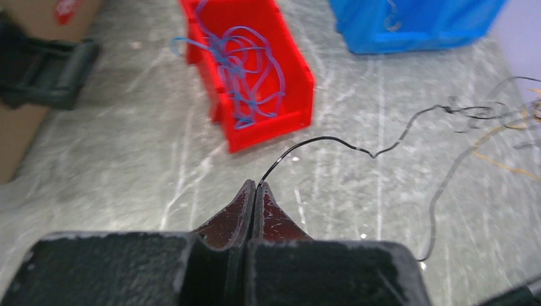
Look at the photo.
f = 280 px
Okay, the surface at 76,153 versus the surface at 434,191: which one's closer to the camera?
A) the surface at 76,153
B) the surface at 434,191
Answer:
A) the surface at 76,153
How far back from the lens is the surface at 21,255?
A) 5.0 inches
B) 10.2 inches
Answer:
B) 10.2 inches
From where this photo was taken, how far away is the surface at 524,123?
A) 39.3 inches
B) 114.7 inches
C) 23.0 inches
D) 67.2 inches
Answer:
C) 23.0 inches
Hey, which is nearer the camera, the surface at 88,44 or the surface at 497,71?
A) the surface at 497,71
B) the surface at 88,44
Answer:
B) the surface at 88,44
